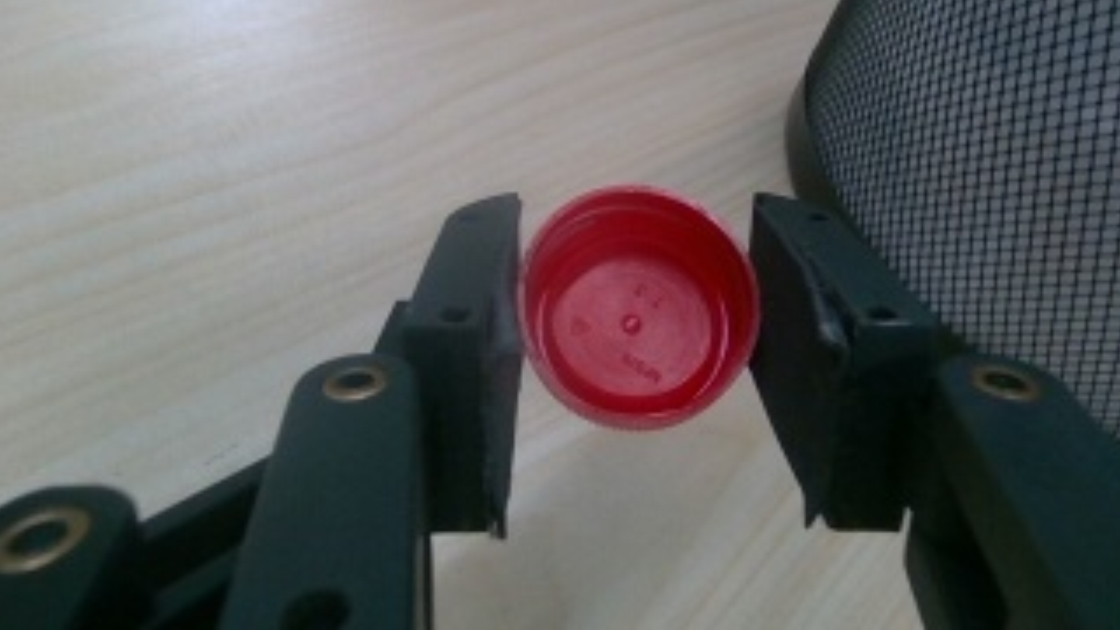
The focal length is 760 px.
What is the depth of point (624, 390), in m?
0.092
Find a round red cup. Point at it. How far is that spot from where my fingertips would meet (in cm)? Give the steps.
Where the fingertips would meet: pixel (628, 260), depth: about 11.4 cm
Round red cup: pixel (638, 295), depth: about 9.8 cm
Forward = object depth - fingertip depth = 9.8 - 11.4 = -1.6 cm
Right of the fingertips: about 0.0 cm
Down from the fingertips: about 0.4 cm
Total distance = sqrt(forward^2 + right^2 + down^2) = sqrt((-1.6)^2 + 0.0^2 + 0.4^2) = 1.6 cm
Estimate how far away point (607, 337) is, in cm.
9.5
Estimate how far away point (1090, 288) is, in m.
0.167
